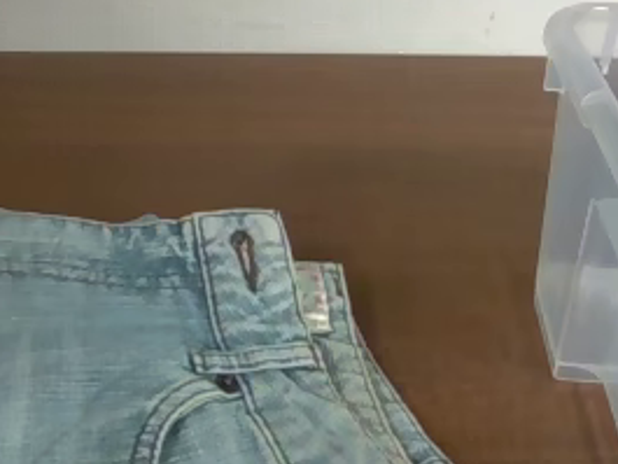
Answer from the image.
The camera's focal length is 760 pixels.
What's the camera depth reading for the spot at [26, 162]?
47.9 cm

Estimate depth: the spot at [52, 122].
52.3 cm

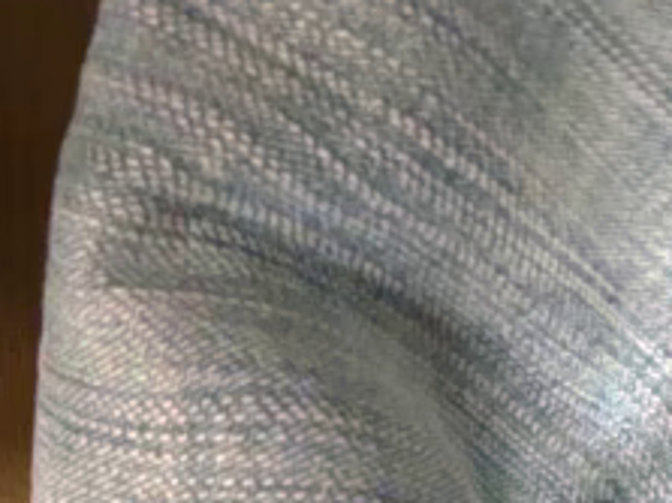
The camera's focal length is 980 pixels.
What's the camera depth reading for the spot at [336, 140]?
8.5 cm

Estimate depth: the spot at [613, 402].
10.2 cm

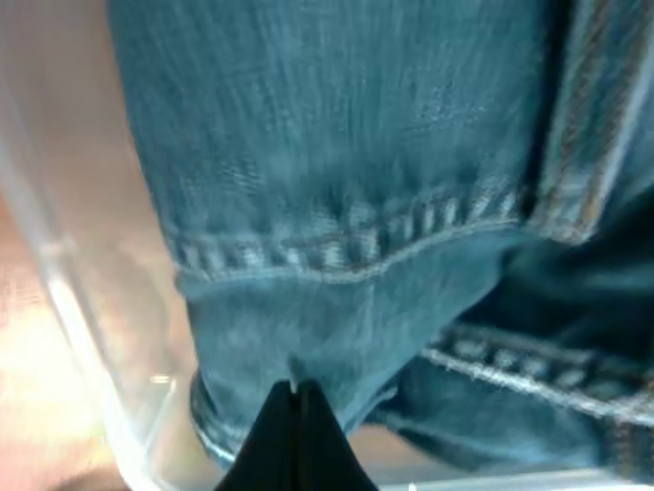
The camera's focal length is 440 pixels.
What's the camera depth reading for the spot at [32, 385]?
26.6 cm

Estimate depth: the spot at [51, 268].
23.4 cm

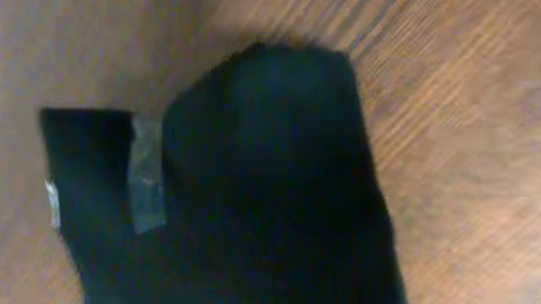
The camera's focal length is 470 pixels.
What's the camera depth reading for the spot at [294, 172]?
15.2 cm

Estimate depth: the spot at [537, 184].
15.6 cm

